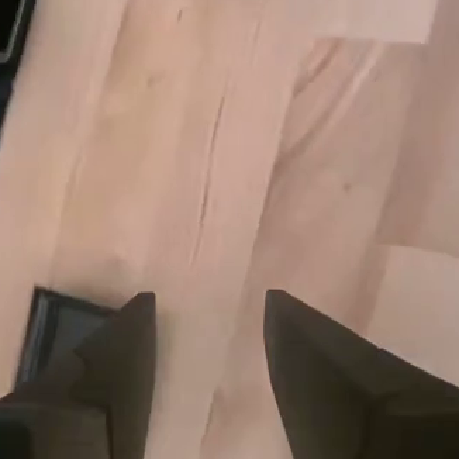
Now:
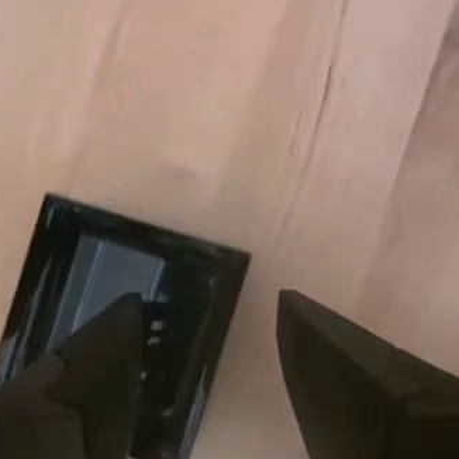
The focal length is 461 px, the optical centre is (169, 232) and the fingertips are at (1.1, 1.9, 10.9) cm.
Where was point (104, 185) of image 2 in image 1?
[73, 273]
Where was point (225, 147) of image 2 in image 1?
[146, 243]
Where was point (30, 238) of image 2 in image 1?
[27, 319]
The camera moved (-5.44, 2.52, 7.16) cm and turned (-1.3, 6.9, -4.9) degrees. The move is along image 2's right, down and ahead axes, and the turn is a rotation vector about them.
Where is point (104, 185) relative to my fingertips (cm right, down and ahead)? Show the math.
Match in image 1: (73, 273)
Lens distortion: small
With the camera's turn undone = (73, 273) rotated by (1.3, -6.9, 4.9) degrees = (11, 253)
Disparity in x = 11 - 104 = -93 px
Pixels from centre = 11 - 169 = -158 px
Depth = (focal length * move right - pixels from centre * move ahead) / disparity = (461 * (-5.44) - (-158) * 7.16) / (-93) = (-2507.84 - (-1131.28)) / (-93) = -1376.56 / (-93) = 14.8 cm
Right of the camera = (x - centre x) * depth / focal length = (104 - 169) * 14.8 / 461 = -2.1 cm
Down from the camera = (y - centre y) * depth / focal length = (185 - 232) * 14.8 / 461 = -1.5 cm
From the fingertips = (right, down, depth) - fingertips = (-2.1, -1.5, 14.8) - (1.1, 1.9, 10.9) = (-3.2, -3.4, 3.9) cm
Is that point where the fingertips would close? no
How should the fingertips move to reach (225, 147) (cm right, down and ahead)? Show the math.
Match in image 1: (146, 243)
Lens distortion: small
With the camera's turn undone = (146, 243) rotated by (1.3, -6.9, 4.9) degrees = (89, 228)
Disparity in x = 89 - 225 = -136 px
Pixels from centre = 89 - 169 = -80 px
Depth = (focal length * move right - pixels from centre * move ahead) / disparity = (461 * (-5.44) - (-80) * 7.16) / (-136) = (-2507.84 - (-572.8)) / (-136) = -1935.04 / (-136) = 14.2 cm
Right of the camera = (x - centre x) * depth / focal length = (225 - 169) * 14.2 / 461 = 1.7 cm
Down from the camera = (y - centre y) * depth / focal length = (147 - 232) * 14.2 / 461 = -2.6 cm
From the fingertips = (right, down, depth) - fingertips = (1.7, -2.6, 14.2) - (1.1, 1.9, 10.9) = (0.6, -4.5, 3.3) cm
Is that point where the fingertips would close? no
